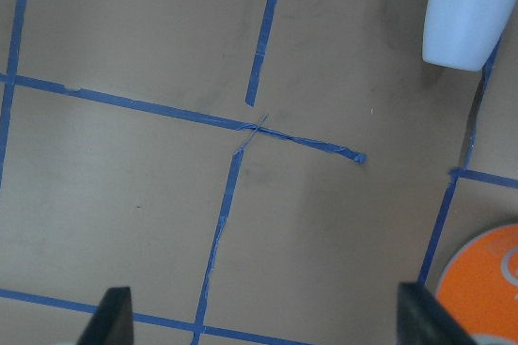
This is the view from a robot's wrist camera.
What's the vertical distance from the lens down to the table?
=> 452 mm
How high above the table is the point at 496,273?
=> 25 mm
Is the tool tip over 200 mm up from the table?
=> yes
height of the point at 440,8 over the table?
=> 45 mm
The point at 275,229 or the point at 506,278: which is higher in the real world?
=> the point at 506,278
